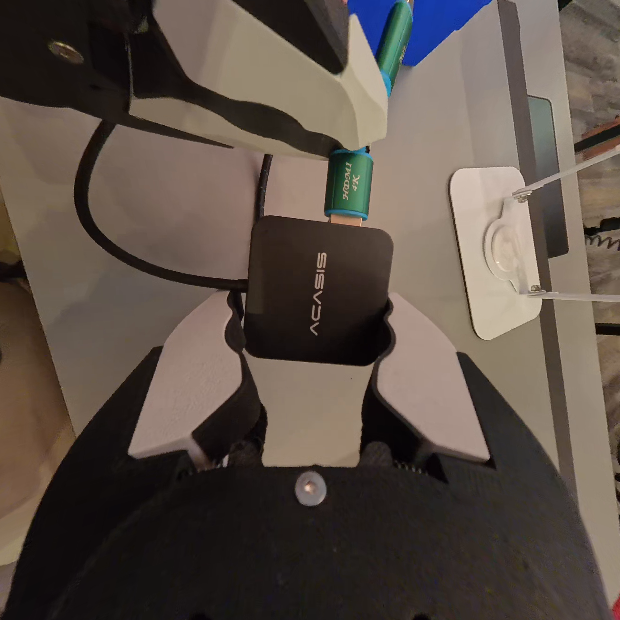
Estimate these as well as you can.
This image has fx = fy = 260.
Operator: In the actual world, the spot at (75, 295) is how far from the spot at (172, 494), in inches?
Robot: They're about 7.4in apart.
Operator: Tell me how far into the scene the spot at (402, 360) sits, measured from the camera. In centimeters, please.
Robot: Maybe 8.3cm.
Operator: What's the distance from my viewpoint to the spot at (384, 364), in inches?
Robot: It's roughly 3.2in from the lens.
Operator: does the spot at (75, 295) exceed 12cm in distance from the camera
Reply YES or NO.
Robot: YES
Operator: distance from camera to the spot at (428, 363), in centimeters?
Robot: I'd say 8.2cm.
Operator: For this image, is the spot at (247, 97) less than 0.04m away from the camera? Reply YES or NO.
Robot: NO
